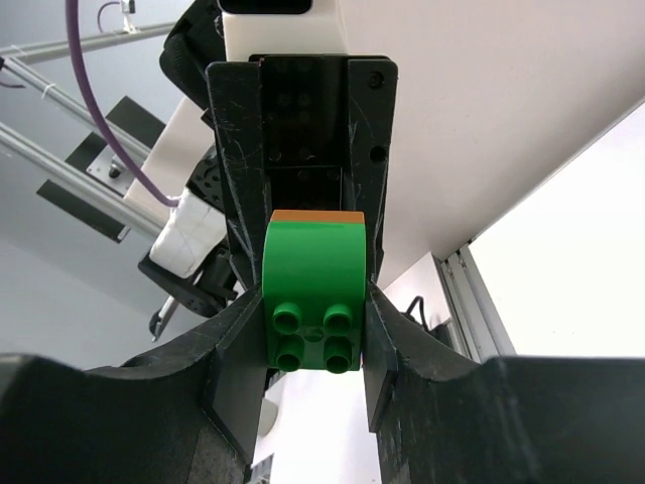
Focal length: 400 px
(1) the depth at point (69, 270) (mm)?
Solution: Roughly 2700 mm
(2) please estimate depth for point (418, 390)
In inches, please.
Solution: Roughly 2.0 in
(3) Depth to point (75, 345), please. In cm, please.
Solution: Roughly 254.1 cm
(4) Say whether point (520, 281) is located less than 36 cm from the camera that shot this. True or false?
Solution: False
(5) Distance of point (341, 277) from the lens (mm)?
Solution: Roughly 123 mm
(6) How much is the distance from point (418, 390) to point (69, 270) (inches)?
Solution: Roughly 126.8 in
